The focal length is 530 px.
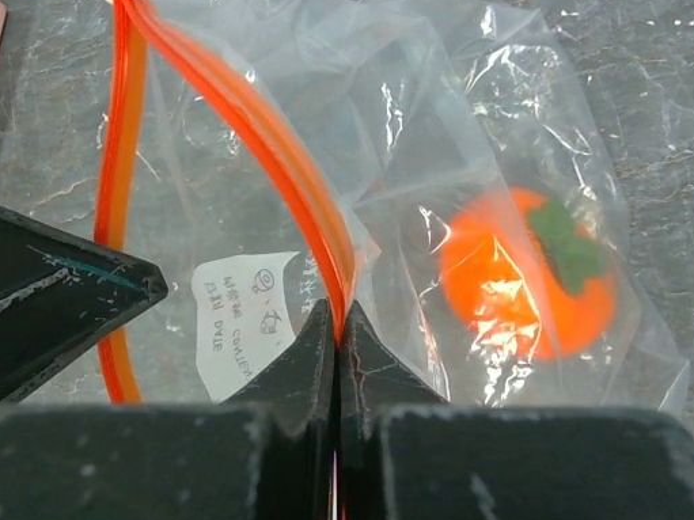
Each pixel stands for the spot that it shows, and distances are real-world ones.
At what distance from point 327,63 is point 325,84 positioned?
0.047 ft

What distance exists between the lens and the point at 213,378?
1.076 ft

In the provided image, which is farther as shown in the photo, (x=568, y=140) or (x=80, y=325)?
(x=568, y=140)

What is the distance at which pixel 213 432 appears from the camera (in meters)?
0.034

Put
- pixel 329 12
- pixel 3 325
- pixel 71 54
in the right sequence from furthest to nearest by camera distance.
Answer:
pixel 71 54 → pixel 329 12 → pixel 3 325

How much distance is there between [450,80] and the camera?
314 millimetres

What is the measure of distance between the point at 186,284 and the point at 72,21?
0.219 m

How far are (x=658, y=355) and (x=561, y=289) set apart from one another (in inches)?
2.39

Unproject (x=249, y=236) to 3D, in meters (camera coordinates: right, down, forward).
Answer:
(-0.061, -0.015, 0.333)

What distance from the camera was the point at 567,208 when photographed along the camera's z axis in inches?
11.56

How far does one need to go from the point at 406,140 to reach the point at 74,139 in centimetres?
23.5

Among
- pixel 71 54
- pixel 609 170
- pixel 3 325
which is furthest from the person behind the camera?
pixel 71 54

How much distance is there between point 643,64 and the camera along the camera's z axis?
0.963 ft

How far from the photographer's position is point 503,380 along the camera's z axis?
0.287 m

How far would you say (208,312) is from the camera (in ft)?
1.092

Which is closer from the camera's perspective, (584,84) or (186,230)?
(584,84)

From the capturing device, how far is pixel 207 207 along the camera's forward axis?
1.118 feet

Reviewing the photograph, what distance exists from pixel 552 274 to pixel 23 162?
0.363m

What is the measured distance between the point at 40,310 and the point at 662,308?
0.285 m

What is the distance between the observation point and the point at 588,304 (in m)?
0.279

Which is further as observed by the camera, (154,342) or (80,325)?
(154,342)

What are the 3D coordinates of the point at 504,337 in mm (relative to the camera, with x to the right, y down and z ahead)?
(84, 41, 284)

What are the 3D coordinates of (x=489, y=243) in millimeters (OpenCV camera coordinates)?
(78, -9, 289)
